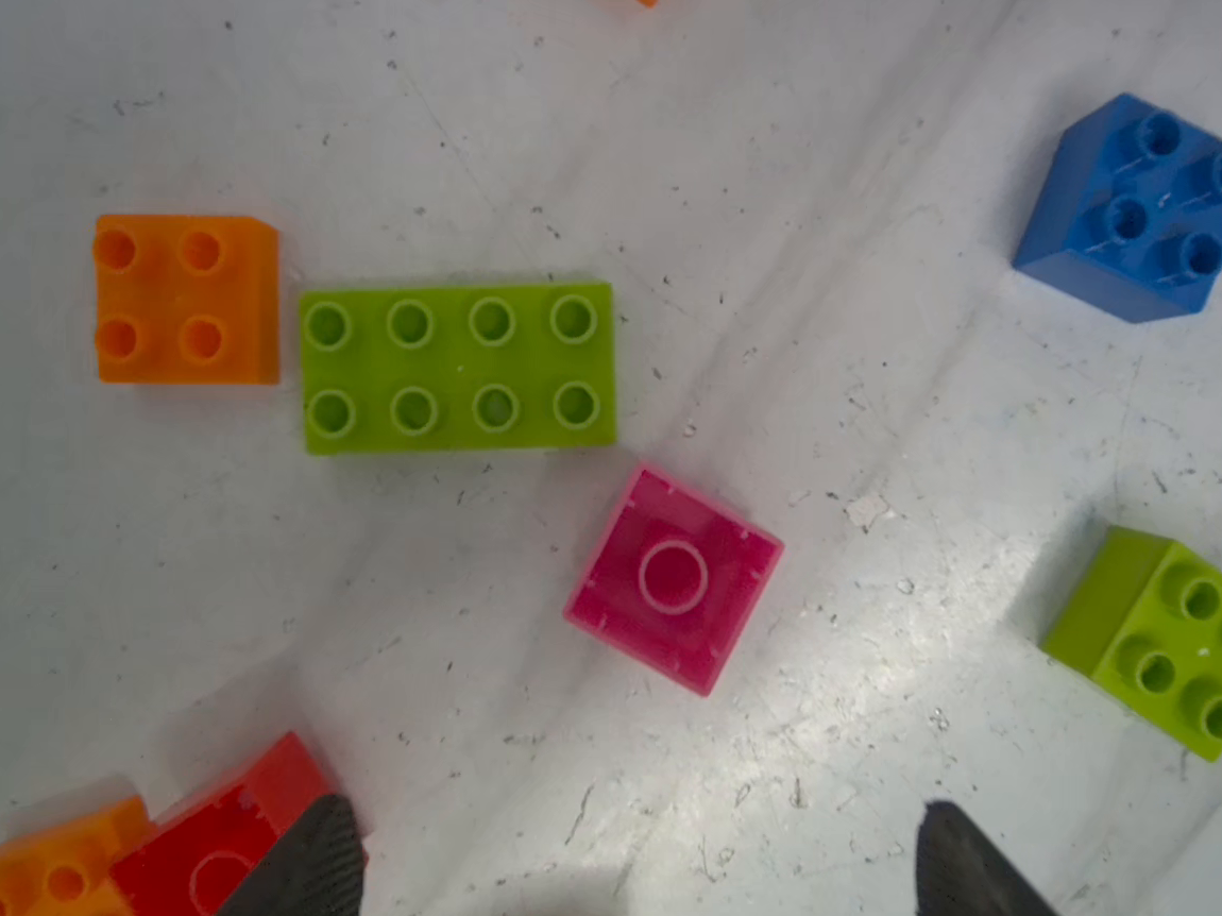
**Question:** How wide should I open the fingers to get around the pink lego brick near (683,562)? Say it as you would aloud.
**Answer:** Three centimetres

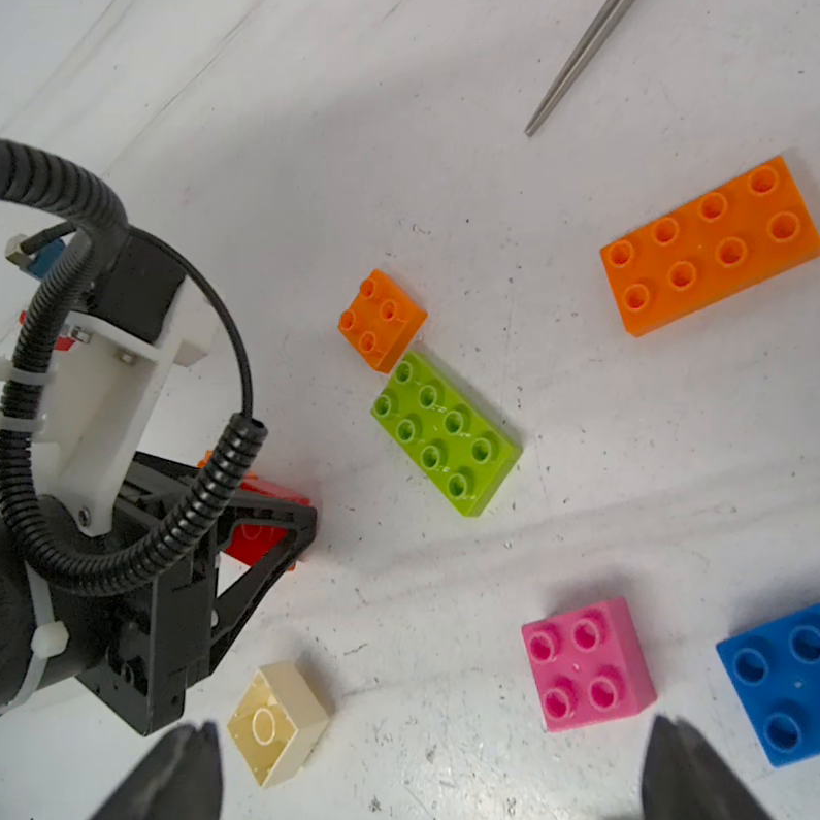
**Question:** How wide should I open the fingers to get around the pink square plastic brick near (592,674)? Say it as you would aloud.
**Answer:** Three centimetres

